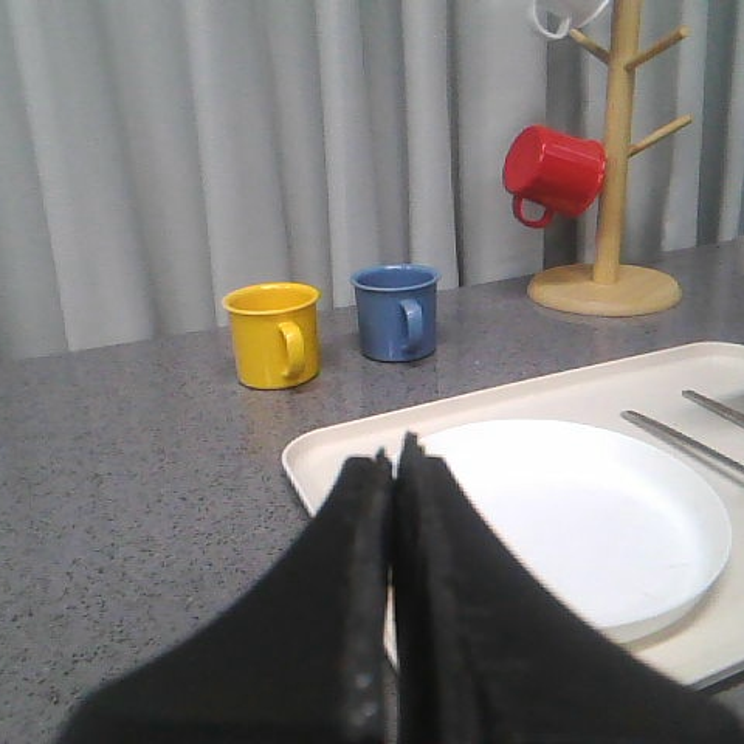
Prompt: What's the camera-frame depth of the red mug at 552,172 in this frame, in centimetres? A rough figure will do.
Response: 69 centimetres

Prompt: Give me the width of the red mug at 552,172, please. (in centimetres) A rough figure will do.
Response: 9 centimetres

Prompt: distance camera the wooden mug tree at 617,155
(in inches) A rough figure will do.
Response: 29 inches

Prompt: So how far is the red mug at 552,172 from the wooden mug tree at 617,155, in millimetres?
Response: 88 millimetres

